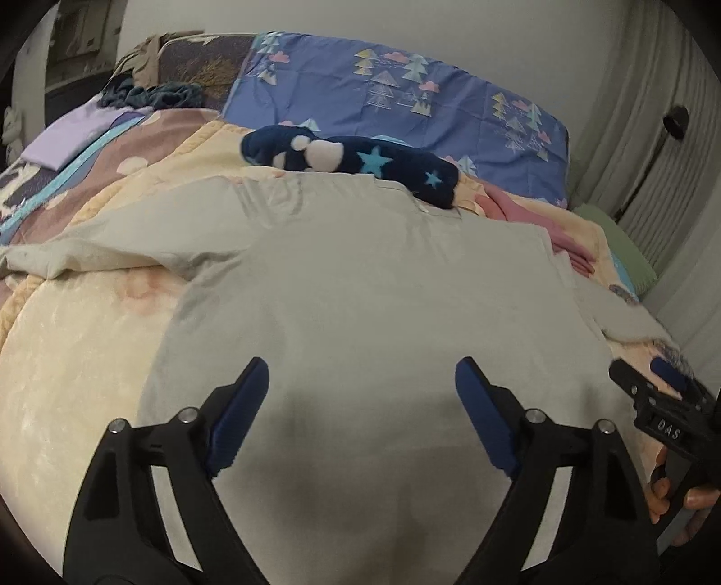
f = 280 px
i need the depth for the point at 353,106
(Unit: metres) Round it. 0.84 m
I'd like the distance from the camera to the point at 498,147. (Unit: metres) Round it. 0.92 m
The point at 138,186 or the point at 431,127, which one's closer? the point at 138,186
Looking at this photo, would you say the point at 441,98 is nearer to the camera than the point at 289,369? no
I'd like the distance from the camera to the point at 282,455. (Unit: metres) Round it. 0.12 m
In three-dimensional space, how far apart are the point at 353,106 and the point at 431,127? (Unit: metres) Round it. 0.30 m
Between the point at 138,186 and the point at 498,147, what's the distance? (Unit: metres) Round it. 1.16 m
